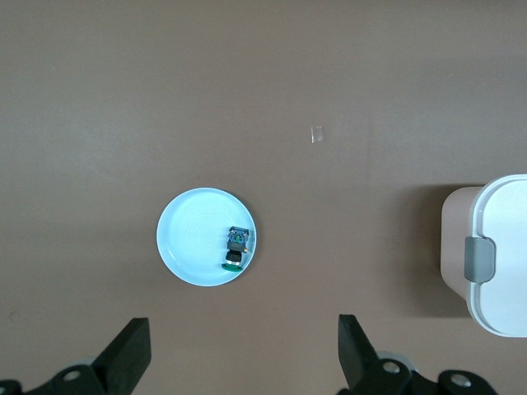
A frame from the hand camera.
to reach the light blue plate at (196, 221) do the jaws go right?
nope
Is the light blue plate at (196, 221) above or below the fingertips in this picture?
above
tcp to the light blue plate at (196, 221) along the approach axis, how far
43 cm
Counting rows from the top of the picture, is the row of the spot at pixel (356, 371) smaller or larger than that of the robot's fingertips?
larger
